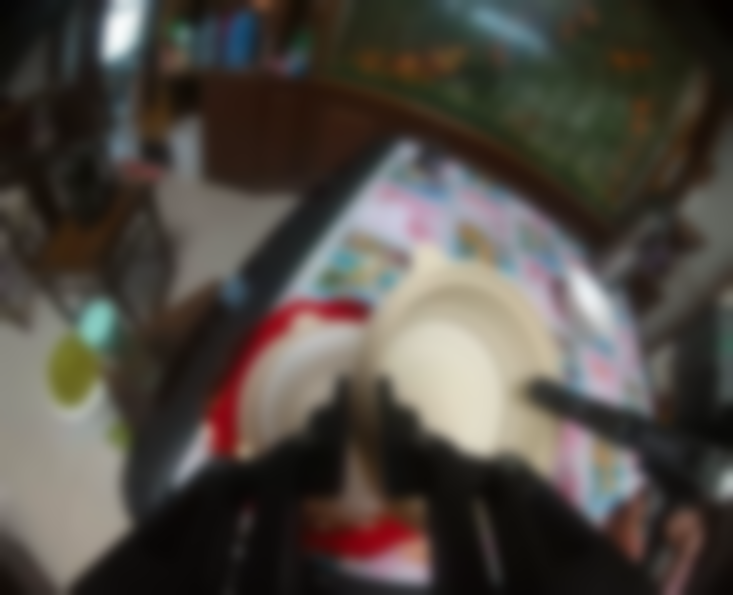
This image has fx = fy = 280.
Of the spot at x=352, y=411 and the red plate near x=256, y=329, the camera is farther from the red plate near x=256, y=329.
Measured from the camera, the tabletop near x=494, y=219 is 50.3 centimeters away.
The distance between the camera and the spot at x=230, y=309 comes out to 25.5 centimeters.
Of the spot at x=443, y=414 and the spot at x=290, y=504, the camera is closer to the spot at x=290, y=504.
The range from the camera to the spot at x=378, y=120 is 111.5 centimeters.
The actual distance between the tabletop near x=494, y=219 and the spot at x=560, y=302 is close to 20.9 centimeters.
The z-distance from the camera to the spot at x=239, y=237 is 127.4 centimeters.
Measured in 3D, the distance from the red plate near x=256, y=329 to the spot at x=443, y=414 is 16.7 centimeters.
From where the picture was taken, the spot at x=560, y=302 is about 41.7 centimeters away.
